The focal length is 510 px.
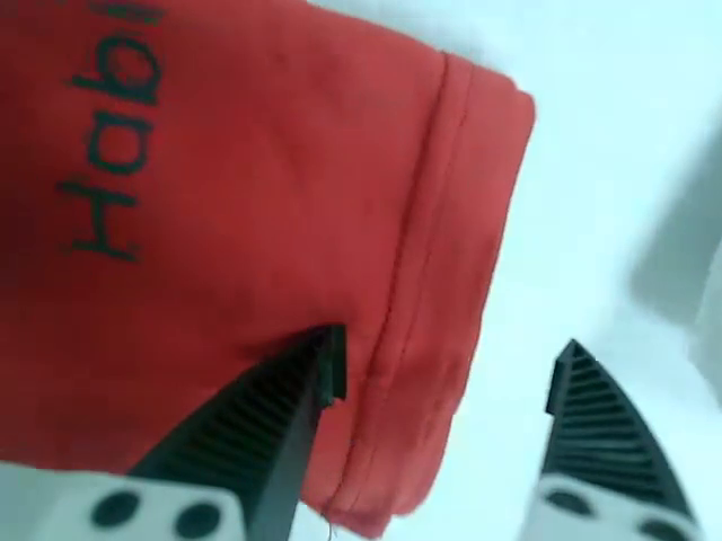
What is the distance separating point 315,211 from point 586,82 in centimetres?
7.4

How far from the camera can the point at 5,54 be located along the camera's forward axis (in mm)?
108

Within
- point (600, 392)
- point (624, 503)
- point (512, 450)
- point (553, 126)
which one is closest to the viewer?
point (624, 503)

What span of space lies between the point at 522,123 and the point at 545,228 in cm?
3.1

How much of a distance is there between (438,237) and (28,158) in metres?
0.095

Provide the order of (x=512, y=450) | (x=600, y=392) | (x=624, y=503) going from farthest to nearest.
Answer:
(x=512, y=450), (x=600, y=392), (x=624, y=503)

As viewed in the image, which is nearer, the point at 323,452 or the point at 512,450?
the point at 323,452

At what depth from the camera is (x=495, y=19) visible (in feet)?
0.402

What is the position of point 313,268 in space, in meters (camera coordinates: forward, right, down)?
(0.127, -0.015, -0.001)

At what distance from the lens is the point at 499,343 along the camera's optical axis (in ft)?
0.506

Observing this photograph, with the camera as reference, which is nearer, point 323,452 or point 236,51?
point 236,51

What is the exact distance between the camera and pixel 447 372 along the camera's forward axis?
5.48 inches

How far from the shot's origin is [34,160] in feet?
0.371

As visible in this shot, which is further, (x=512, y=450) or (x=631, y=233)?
(x=512, y=450)

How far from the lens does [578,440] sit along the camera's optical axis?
0.091 m

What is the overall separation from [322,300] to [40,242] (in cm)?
6.7

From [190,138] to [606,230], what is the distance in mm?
110

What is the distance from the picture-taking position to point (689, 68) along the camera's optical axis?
12.5 centimetres

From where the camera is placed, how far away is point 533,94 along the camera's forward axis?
0.129m

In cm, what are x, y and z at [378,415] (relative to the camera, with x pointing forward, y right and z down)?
(13.9, 0.2, 4.0)

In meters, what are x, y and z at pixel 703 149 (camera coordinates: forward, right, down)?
(0.131, 0.085, -0.031)

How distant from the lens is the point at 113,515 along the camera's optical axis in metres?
0.071

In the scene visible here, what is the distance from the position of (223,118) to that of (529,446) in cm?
13.6
